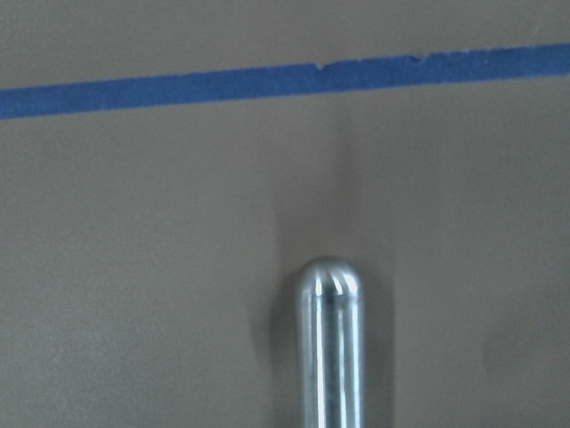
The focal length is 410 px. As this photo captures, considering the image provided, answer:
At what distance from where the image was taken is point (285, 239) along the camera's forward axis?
0.501 feet

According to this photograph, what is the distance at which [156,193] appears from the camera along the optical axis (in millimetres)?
150

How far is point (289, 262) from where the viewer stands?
15.5 centimetres

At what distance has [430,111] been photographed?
14.0cm

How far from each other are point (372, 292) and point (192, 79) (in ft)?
0.329

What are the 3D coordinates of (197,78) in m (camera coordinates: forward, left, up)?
(0.140, 0.030, 0.047)

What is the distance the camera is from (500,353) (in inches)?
6.34

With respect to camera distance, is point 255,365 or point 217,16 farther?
point 255,365

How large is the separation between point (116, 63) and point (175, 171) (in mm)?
41

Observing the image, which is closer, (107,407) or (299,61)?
(299,61)

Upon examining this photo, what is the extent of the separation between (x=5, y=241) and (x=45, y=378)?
0.060 metres

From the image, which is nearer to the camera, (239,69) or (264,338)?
(239,69)

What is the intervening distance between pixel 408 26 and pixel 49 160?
0.132 metres

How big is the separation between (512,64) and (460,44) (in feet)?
0.062

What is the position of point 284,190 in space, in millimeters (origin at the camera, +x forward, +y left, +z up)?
(148, 0, 9)

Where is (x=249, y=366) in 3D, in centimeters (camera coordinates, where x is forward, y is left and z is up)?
(16.7, 1.4, -6.0)

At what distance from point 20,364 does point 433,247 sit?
0.564ft

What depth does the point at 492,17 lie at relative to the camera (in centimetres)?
13.2

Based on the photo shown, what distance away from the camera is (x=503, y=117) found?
13.9 centimetres

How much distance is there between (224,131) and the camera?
0.144m

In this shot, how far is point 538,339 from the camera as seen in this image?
15.9 cm
